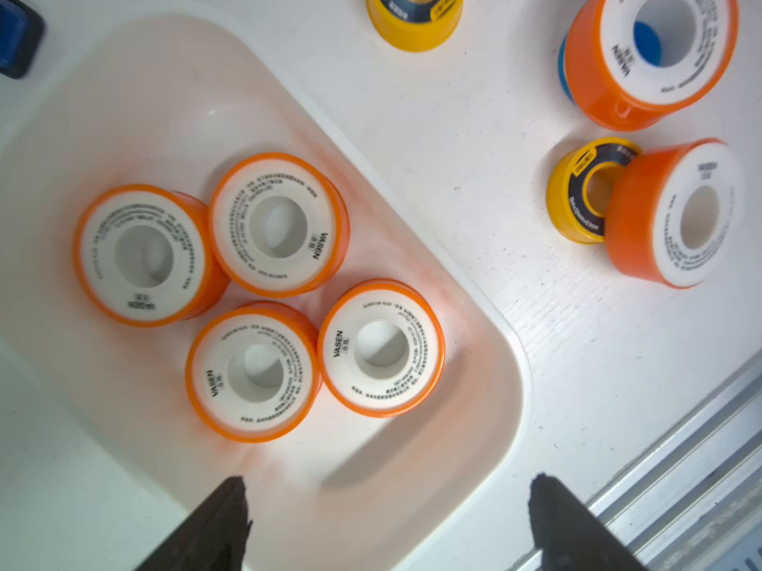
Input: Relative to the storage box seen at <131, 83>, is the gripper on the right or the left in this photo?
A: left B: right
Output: B: right
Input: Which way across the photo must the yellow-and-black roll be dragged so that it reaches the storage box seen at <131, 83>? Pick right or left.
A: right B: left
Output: B: left
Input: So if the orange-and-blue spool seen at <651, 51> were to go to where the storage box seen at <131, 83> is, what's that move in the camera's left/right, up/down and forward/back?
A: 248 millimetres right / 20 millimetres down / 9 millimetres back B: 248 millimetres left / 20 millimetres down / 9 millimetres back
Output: B: 248 millimetres left / 20 millimetres down / 9 millimetres back
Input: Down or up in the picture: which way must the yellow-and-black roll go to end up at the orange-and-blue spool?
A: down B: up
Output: B: up
